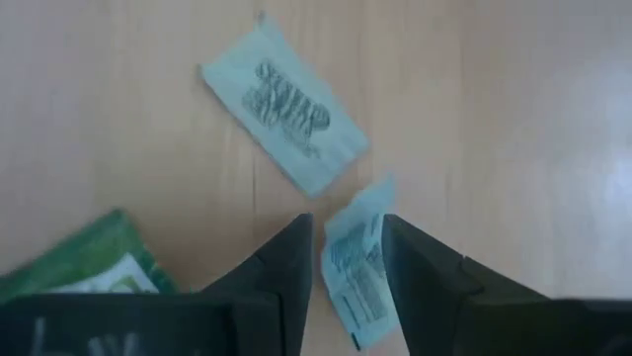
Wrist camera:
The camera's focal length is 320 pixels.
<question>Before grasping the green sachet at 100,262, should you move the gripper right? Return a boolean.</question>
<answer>false</answer>
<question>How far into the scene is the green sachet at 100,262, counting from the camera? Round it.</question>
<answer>4 inches</answer>
